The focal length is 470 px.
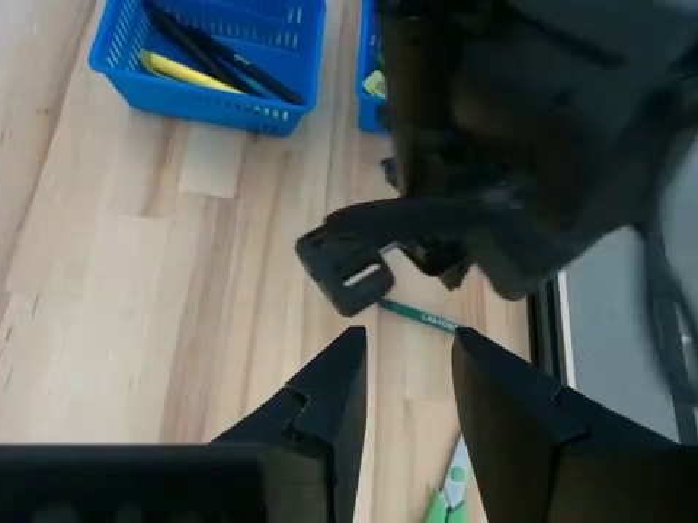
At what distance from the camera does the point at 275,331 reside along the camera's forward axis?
1.132 feet

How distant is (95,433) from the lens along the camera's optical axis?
0.301 metres

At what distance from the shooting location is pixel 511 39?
0.471ft

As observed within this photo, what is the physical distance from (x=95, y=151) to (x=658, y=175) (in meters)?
0.362

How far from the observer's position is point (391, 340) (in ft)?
1.185

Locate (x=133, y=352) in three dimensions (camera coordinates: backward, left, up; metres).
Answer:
(-0.321, 0.144, -0.061)

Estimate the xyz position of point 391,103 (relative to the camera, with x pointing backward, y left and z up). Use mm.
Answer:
(-207, -19, 69)

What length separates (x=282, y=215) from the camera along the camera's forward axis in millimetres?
375

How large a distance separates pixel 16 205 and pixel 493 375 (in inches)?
14.40

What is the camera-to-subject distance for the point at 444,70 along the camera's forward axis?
0.586ft

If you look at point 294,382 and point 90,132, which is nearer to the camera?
point 294,382

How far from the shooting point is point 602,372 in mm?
1349

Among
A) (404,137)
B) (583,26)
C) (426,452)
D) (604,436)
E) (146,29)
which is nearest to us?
(604,436)

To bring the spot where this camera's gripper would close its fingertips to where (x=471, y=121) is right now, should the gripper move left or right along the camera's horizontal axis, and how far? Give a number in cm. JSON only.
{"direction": "right", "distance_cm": 2.7}

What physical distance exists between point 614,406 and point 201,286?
4.499 feet

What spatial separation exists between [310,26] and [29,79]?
0.719 ft

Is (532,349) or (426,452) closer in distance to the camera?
(426,452)

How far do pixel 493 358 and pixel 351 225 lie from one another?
178 millimetres

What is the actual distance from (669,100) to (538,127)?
0.036m

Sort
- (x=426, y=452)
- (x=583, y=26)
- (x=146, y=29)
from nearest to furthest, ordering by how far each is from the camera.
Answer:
(x=583, y=26) → (x=426, y=452) → (x=146, y=29)

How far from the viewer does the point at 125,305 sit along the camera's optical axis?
1.081 ft

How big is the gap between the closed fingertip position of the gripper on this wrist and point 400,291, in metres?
0.269

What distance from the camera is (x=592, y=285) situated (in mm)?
1437

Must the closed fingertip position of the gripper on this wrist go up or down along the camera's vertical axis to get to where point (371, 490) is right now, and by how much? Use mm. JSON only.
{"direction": "down", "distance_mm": 139}

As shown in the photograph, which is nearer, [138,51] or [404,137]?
[404,137]

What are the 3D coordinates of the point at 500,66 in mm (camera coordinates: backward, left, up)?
(-145, -47, 61)

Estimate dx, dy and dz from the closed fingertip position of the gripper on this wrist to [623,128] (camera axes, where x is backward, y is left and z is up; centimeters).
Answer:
(-1.5, -5.9, 5.5)
